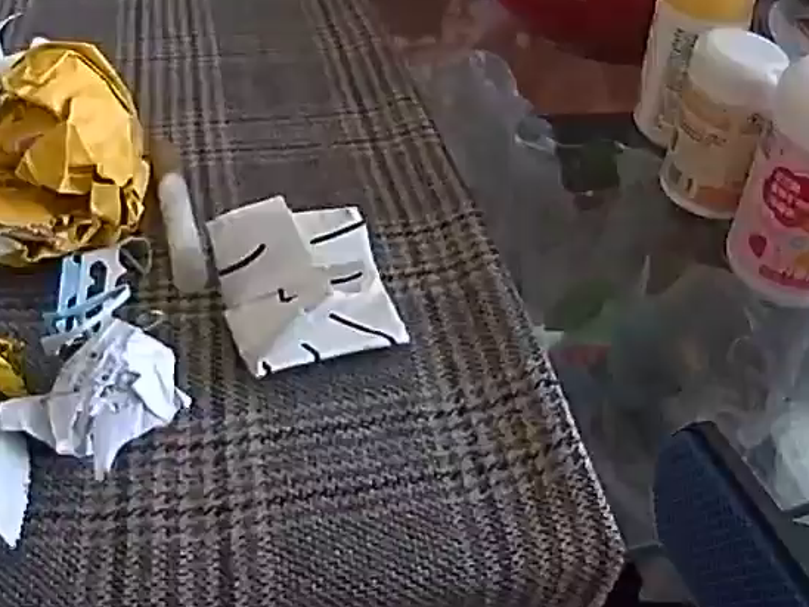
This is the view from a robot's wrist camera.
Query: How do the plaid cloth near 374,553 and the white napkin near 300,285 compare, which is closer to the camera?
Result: The plaid cloth.
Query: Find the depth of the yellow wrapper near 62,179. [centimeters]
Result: 31.3 cm.
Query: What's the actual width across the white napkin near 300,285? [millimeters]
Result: 62 mm.
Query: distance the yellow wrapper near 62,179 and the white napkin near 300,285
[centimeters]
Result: 9.7 cm.
